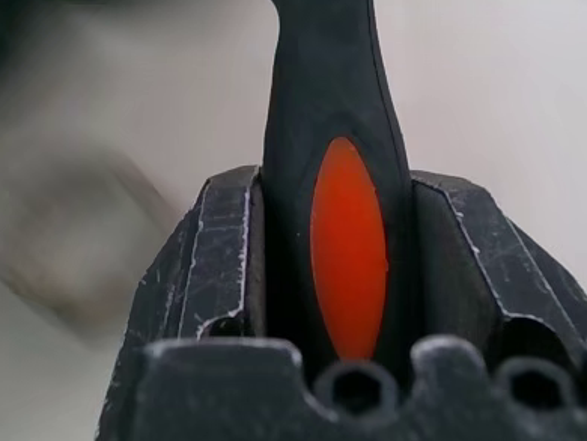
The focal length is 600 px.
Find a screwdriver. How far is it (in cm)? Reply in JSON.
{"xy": [336, 181], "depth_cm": 8.3}
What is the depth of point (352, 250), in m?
0.080
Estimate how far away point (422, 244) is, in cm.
8.3
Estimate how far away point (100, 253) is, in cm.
16.6
